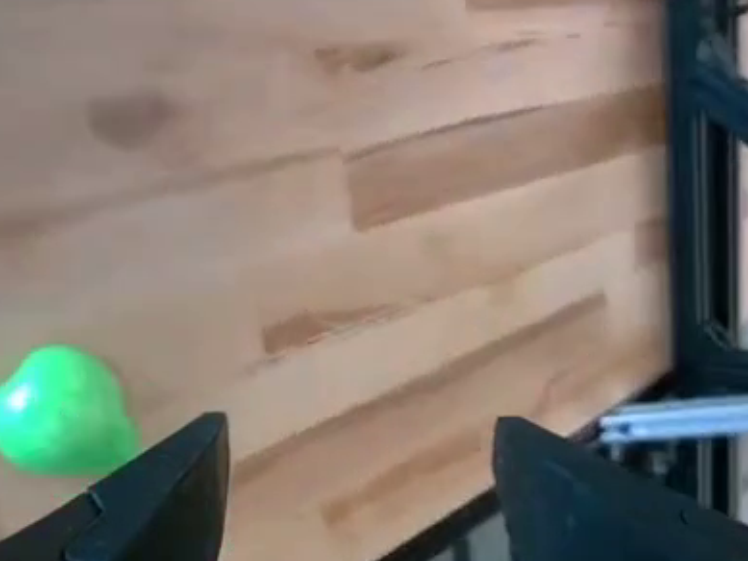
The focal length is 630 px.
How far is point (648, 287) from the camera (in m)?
0.474
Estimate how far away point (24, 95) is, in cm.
22.1
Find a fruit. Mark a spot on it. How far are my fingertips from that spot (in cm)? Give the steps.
Where the fingertips would meet: at (358, 446), depth ≈ 11.0 cm
Fruit: at (56, 410), depth ≈ 22.2 cm
Forward = object depth - fingertip depth = 22.2 - 11.0 = 11.2 cm
Right of the fingertips ≈ -9.7 cm
Down from the fingertips ≈ 0.7 cm
Total distance = √(forward² + right² + down²) = √(11.2² + (-9.7)² + 0.7²) = 14.8 cm
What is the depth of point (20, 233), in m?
0.227
